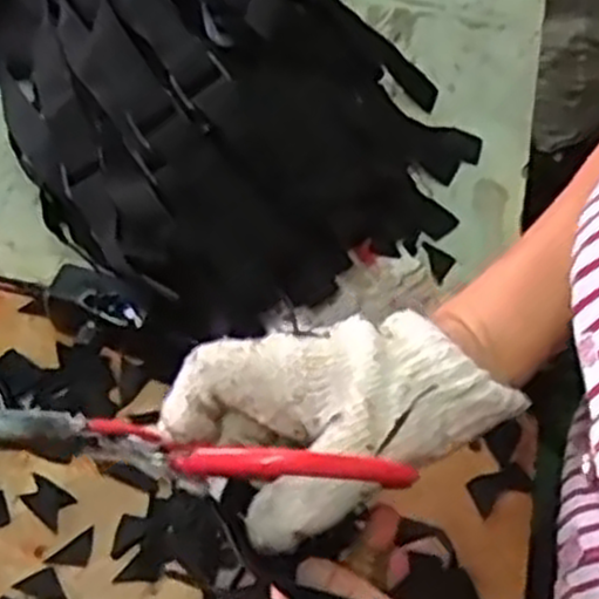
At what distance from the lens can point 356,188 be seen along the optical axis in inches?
24.30

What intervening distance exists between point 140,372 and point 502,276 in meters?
0.271

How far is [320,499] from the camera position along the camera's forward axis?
0.360 metres

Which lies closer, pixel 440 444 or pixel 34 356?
pixel 440 444

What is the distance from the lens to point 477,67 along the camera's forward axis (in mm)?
742

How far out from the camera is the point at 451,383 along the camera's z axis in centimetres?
37.0

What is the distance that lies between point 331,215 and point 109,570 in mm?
261

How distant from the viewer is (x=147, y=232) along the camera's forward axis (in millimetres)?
558

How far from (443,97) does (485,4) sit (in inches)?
5.02

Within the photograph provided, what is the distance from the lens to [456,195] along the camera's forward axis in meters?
0.674

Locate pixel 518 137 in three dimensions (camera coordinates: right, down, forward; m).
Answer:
(0.167, -0.124, 0.701)

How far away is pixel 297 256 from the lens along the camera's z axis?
0.597 metres

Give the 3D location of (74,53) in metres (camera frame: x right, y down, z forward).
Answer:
(-0.148, -0.162, 0.595)

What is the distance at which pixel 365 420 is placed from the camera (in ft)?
1.191

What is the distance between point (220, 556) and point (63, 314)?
18.8 cm

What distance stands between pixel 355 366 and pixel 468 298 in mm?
69

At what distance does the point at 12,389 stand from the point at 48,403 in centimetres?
2.4

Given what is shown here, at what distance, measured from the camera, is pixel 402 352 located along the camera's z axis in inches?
14.85

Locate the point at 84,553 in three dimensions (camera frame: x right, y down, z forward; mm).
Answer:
(-124, 146, 528)
